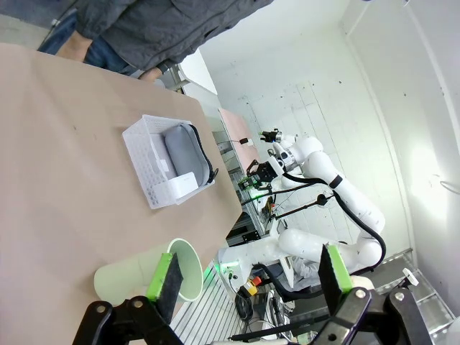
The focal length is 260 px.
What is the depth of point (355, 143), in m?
3.040
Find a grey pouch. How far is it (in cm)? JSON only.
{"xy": [182, 141], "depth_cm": 73.2}
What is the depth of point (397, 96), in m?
2.219
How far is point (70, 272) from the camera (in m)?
0.316
